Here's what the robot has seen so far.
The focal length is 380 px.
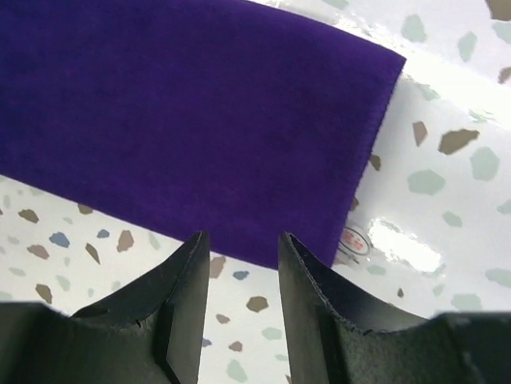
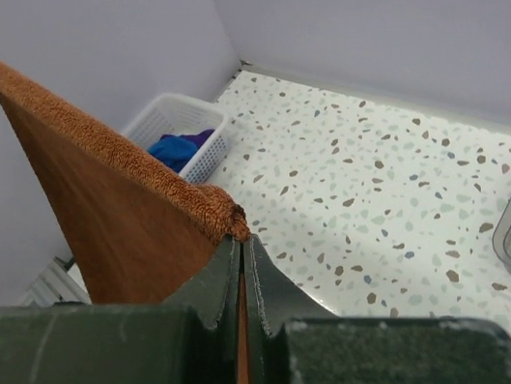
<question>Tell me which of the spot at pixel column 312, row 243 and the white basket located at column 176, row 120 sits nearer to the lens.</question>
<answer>the spot at pixel column 312, row 243</answer>
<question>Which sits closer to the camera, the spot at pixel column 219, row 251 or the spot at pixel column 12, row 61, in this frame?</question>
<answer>the spot at pixel column 219, row 251</answer>
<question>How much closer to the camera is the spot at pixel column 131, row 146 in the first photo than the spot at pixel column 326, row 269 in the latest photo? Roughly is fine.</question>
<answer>0.43 m</answer>
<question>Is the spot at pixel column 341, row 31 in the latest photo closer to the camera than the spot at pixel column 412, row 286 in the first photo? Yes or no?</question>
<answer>no</answer>
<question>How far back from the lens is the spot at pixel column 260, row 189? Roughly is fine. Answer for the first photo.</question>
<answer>approx. 0.23 m</answer>
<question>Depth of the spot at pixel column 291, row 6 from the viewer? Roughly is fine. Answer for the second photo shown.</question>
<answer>approx. 0.82 m</answer>
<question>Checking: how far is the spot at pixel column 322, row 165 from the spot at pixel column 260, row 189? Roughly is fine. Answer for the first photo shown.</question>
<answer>approx. 0.04 m</answer>
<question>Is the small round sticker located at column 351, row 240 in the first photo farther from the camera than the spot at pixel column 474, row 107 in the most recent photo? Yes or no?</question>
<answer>no</answer>
